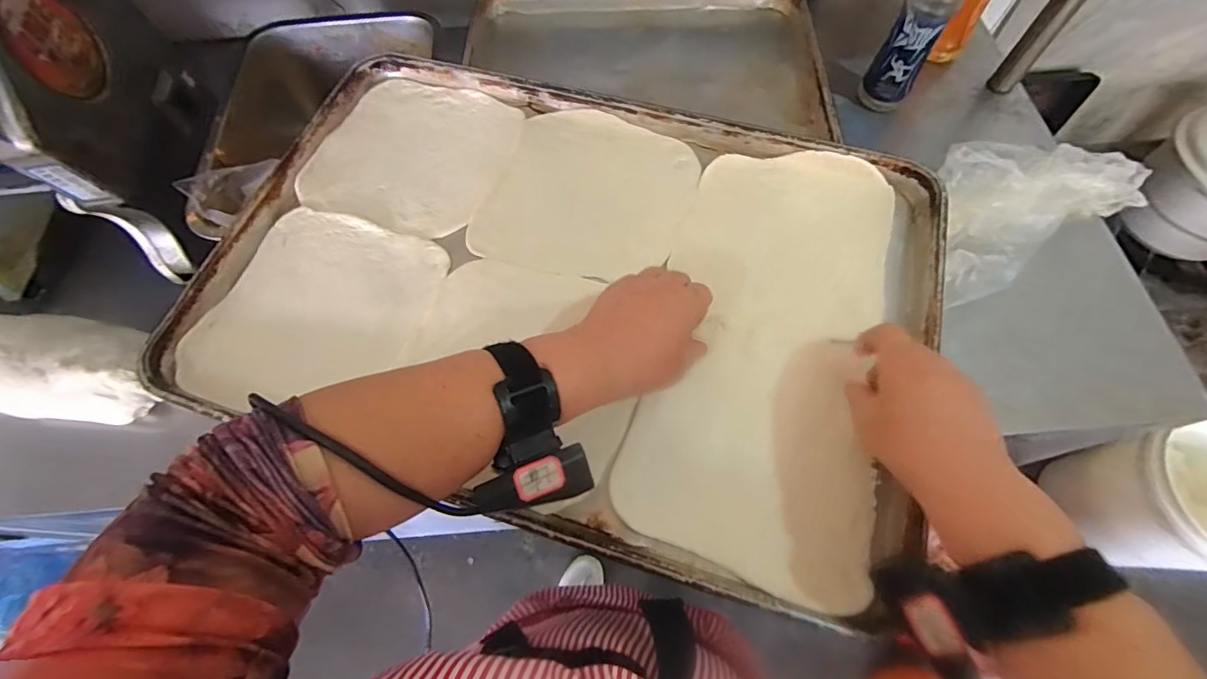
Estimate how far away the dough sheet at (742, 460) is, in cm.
38.7
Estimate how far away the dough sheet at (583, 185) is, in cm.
48.9
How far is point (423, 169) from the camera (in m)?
0.52
